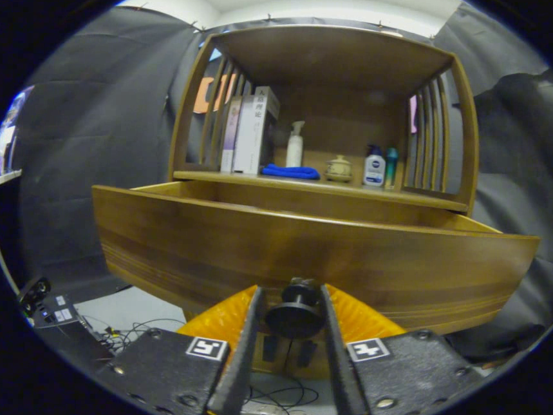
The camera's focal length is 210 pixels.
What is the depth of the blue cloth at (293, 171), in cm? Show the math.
Physical size: about 13.9 cm
Endpoints: (263, 169), (318, 174)
Size in the image = sqrt((318 - 263)^2 + (174 - 169)^2) = 55 px
Distance from the camera = focal length * physical size / size in the image = 210 * 13.9 / 55 = 53.1 cm
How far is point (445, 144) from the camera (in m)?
0.342
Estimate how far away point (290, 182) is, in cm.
30.8
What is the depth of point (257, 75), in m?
0.521
